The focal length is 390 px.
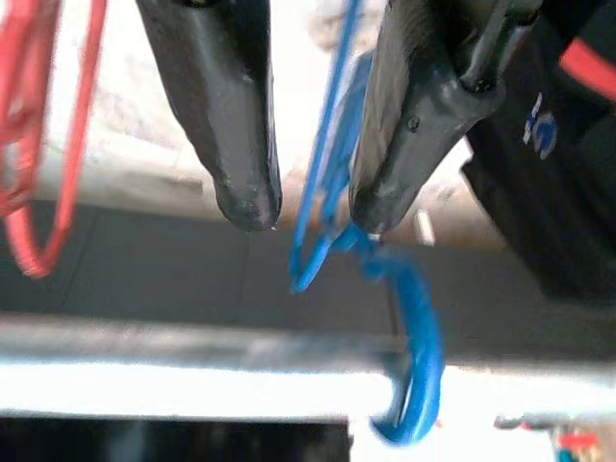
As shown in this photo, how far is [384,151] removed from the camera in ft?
0.232

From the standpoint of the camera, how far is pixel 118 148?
953 millimetres

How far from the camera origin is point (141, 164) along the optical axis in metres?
0.976

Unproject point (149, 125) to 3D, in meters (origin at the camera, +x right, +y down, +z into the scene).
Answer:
(-0.367, -0.236, 0.907)

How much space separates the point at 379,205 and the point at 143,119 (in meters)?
0.935

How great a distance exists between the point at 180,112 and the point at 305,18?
2.616 feet

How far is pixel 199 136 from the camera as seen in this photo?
0.214ft

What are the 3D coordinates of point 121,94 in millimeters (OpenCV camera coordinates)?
(-413, -294, 865)

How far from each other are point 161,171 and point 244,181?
3.232 ft

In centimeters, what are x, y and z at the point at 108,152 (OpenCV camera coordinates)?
(-49.2, -18.3, 96.1)

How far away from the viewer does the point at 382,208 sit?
0.283 feet

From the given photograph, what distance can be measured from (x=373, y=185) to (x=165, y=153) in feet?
3.137

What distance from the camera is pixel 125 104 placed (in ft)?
2.882

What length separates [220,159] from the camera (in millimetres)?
69

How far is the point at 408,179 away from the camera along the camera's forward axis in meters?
0.074

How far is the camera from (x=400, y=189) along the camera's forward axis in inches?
3.07
